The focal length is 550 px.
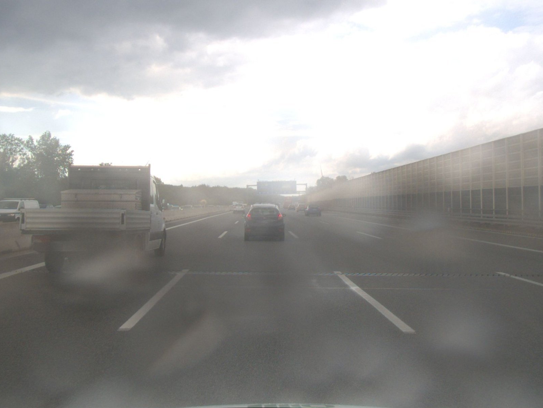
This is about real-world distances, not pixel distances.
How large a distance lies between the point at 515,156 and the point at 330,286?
28.0 m

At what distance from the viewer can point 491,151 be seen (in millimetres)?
37573

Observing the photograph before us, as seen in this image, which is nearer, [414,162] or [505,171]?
[505,171]

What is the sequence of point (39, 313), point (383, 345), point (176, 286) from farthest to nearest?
point (176, 286) > point (39, 313) > point (383, 345)

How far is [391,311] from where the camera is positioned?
7899 mm

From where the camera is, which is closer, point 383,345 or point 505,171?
point 383,345

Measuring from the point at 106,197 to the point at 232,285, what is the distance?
3165mm

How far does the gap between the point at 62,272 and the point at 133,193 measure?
2.31 metres

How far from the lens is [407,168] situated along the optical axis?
193ft

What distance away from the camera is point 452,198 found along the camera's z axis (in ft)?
148

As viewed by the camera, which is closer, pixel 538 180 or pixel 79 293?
pixel 79 293

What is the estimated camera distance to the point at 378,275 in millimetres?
11668

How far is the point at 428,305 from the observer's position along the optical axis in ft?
27.4

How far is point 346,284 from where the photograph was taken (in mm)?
10410

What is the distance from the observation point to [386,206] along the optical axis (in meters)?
69.0

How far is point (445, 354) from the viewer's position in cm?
568

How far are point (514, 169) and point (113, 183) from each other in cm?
2914

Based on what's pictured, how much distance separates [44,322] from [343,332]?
380 centimetres

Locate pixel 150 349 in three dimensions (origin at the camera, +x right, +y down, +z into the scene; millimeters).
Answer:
(-1340, 1537, 6061)

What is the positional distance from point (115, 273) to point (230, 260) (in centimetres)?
470

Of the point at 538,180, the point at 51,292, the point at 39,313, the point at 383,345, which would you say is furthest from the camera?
the point at 538,180

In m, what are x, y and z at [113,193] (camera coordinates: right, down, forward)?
(-3.20, -0.20, 11.04)

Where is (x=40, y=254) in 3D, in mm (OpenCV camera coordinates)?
(-3942, 822, 9311)
